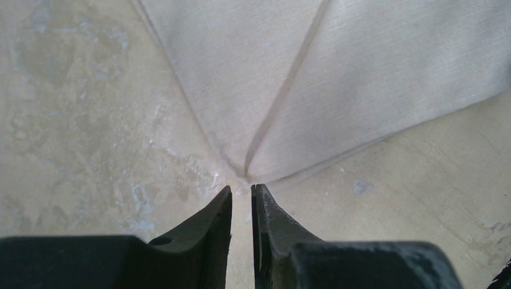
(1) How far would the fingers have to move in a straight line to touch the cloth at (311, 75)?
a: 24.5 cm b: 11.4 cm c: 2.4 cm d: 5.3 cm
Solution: b
